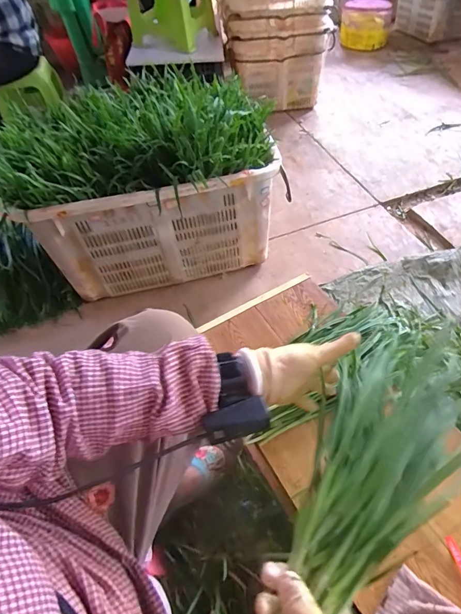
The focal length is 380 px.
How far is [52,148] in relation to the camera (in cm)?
92.8

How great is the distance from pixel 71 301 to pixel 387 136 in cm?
145.6

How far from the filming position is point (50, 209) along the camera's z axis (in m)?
0.891

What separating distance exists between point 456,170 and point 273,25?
36.55 inches

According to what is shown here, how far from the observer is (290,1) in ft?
4.677

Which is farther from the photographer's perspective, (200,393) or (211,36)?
(211,36)

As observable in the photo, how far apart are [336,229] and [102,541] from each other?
114.4 cm

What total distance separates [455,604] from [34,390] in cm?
57.2

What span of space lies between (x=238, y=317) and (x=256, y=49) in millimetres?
1336

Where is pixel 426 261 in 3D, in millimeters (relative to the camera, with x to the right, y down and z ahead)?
(617, -141, 1129)

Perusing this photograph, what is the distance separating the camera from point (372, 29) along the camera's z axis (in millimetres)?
2034

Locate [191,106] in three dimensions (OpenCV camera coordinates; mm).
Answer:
(-79, -427, 817)

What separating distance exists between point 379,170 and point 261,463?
1241 millimetres

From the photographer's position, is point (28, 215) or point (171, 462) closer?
point (171, 462)

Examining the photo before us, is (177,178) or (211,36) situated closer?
(177,178)

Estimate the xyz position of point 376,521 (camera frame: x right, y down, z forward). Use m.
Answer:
(0.132, 0.194, 0.328)

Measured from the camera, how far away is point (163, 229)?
100.6 cm

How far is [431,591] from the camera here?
47.4 centimetres

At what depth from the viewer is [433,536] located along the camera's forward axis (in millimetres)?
519

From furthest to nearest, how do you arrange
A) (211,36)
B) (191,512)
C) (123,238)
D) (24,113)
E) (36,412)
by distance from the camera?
(211,36) → (24,113) → (123,238) → (191,512) → (36,412)

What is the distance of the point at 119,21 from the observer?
5.719 feet

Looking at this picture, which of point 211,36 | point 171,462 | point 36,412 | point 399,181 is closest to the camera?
point 36,412

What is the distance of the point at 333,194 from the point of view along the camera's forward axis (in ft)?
4.610
